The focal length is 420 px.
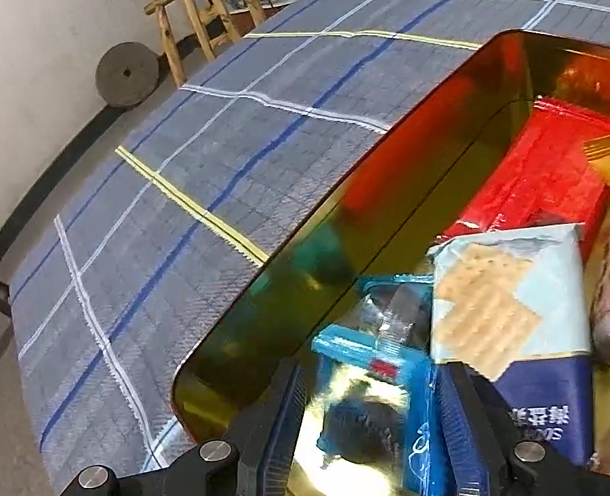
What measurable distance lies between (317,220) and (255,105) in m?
0.224

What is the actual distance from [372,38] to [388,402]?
31.7 centimetres

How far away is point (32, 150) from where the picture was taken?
242.4 cm

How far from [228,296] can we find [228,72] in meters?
0.308

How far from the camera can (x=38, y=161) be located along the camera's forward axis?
8.145 ft

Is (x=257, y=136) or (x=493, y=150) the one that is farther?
(x=257, y=136)

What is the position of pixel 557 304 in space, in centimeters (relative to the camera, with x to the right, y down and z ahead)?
(8.1, 1.8, 11.6)

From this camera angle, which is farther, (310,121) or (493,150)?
(310,121)

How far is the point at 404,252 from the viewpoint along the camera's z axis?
0.184 meters

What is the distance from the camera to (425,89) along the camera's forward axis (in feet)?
0.837

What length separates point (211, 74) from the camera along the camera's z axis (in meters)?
0.453

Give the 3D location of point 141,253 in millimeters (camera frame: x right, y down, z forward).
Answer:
(-118, 3, 286)

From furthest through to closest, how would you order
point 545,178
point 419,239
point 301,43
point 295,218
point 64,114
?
point 64,114 > point 301,43 > point 295,218 > point 419,239 > point 545,178

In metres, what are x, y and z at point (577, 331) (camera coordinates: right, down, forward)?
(0.084, 0.026, 0.108)

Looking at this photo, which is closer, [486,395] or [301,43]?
[486,395]

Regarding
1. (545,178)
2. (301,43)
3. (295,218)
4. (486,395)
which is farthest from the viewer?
(301,43)

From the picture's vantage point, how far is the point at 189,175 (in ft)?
1.049

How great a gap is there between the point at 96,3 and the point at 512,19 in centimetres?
302.8

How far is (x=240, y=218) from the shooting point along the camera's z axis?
25.5 centimetres

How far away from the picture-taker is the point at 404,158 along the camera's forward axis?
0.172 meters

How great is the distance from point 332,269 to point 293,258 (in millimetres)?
23

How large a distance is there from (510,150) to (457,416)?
0.446ft

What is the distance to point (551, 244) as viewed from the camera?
12.6 cm
